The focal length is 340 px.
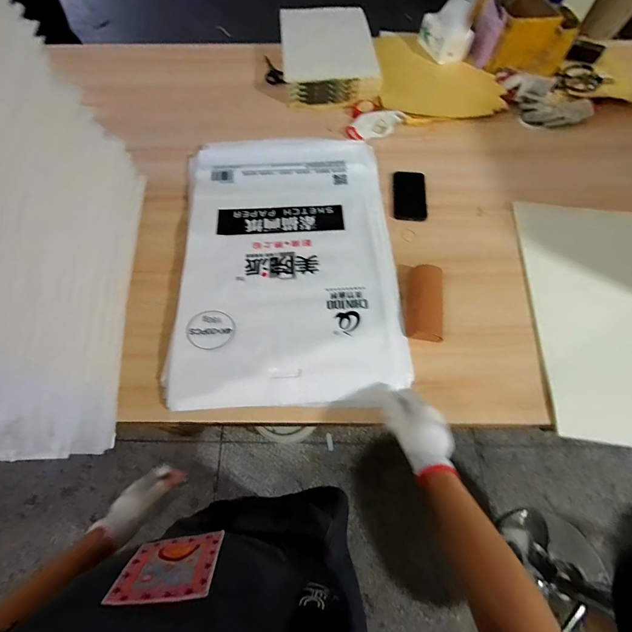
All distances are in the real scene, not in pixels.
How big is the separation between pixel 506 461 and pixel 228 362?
3.932ft

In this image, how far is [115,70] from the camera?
0.979 metres

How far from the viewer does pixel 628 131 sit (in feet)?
2.999

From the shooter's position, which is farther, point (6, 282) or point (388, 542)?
point (388, 542)

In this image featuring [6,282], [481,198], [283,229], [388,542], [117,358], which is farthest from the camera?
[388,542]

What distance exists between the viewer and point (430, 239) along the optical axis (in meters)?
0.764

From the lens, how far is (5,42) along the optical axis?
0.430 m

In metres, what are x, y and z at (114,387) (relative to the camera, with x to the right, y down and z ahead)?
(-0.355, 0.124, 0.584)

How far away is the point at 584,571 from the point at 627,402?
82.9 cm

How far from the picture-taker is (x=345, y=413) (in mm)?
586

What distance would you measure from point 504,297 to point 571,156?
49.2cm

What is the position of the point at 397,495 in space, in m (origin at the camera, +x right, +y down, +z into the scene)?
(0.287, 0.640, 1.268)

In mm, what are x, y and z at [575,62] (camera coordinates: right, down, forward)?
(740, -729, 982)

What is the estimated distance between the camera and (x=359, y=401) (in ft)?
1.911

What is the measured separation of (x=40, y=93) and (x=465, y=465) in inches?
61.65

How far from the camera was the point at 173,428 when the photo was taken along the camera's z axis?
1294 mm

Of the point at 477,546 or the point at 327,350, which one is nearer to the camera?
the point at 477,546

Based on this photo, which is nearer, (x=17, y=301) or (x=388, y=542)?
(x=17, y=301)

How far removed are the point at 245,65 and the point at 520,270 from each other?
0.990 m

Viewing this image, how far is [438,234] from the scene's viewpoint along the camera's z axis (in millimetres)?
772

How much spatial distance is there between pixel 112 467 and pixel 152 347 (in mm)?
926

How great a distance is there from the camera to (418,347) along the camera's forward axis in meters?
0.689

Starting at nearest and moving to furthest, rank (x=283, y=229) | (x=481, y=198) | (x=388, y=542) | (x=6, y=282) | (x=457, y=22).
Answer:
(x=6, y=282) < (x=283, y=229) < (x=481, y=198) < (x=457, y=22) < (x=388, y=542)
